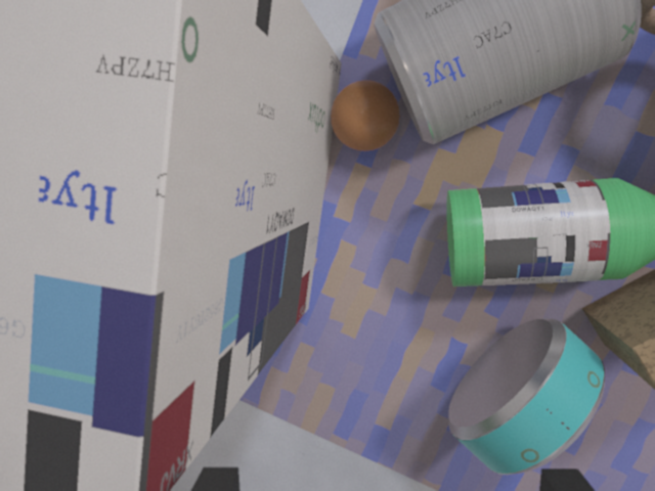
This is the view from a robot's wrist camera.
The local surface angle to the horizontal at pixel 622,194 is 46°.
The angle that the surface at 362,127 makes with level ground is 24°.
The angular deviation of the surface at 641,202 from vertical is 42°.
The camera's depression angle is 78°.
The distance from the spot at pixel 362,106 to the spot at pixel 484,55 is 7cm.
